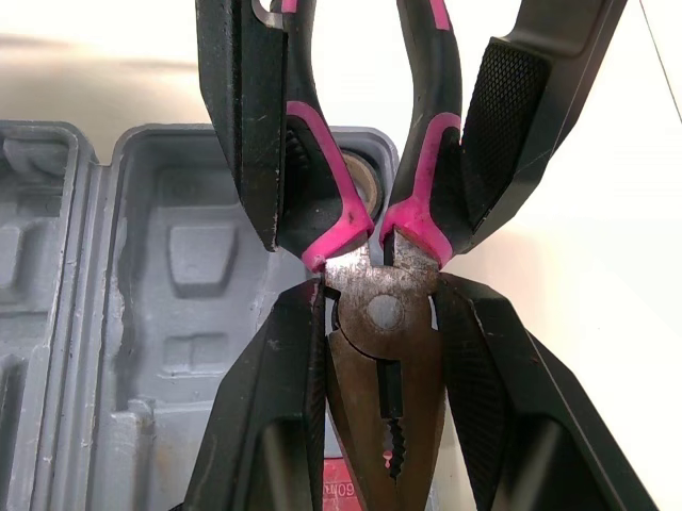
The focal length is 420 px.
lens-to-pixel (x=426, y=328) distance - 88 millimeters
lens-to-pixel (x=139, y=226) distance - 171 millimeters
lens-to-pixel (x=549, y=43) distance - 73 millimeters
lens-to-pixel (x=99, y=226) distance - 162 millimeters
